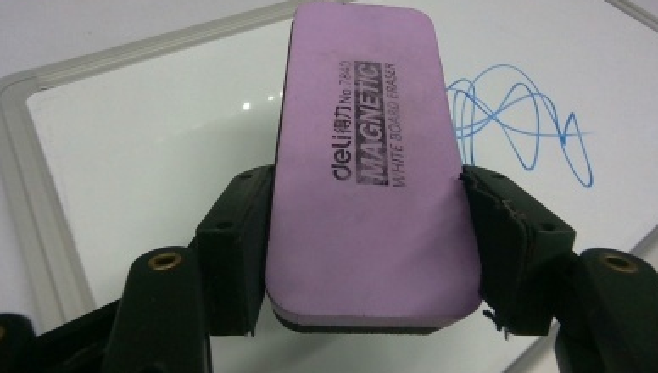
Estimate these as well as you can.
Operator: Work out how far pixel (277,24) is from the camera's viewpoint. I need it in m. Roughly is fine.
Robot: about 0.25 meters
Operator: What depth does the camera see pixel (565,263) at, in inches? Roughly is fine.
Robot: about 3 inches
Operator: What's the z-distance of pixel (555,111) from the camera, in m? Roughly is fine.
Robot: about 0.23 meters
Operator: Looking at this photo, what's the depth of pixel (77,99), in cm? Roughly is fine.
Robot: about 20 centimeters
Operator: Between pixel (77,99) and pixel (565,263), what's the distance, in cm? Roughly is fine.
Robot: about 23 centimeters
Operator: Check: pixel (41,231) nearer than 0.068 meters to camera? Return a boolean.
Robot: false
